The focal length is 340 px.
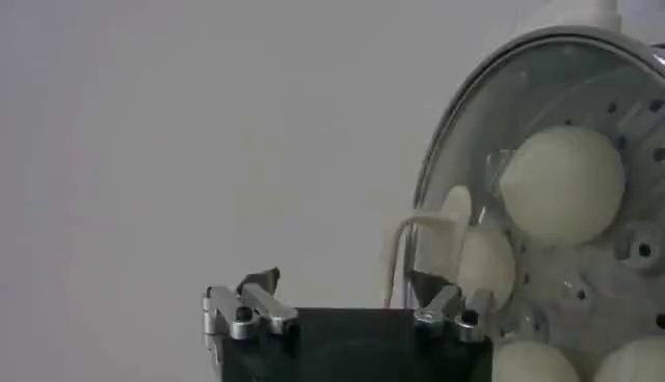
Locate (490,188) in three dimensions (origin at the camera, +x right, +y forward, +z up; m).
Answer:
(0.149, 0.316, 0.003)

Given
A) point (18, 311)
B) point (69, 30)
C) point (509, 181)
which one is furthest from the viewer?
point (18, 311)

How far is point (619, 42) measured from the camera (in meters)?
0.141

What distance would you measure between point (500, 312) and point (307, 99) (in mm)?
353

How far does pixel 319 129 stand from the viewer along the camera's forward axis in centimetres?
49.5

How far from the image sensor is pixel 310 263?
1.729 ft

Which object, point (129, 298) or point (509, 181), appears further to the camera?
point (129, 298)

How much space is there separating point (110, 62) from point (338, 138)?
32.4cm

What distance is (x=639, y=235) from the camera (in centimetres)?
18.7

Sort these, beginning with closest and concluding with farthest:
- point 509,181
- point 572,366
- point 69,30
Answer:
1. point 572,366
2. point 509,181
3. point 69,30

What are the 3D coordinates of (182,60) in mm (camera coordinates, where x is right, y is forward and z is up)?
(-201, 463, 178)

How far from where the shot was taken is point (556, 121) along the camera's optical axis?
0.837 feet

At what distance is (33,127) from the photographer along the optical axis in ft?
1.510

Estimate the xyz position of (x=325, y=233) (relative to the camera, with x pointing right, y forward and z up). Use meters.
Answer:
(-0.007, 0.521, -0.063)

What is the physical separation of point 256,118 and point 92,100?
219mm

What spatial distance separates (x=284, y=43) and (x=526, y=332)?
1.427 feet

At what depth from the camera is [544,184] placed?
0.832 feet

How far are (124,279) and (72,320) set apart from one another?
100 mm

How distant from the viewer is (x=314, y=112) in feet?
1.609

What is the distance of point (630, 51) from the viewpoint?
0.134 meters

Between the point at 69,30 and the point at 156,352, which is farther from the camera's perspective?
the point at 156,352

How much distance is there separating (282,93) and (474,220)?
1.005 ft

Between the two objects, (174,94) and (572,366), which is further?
(174,94)
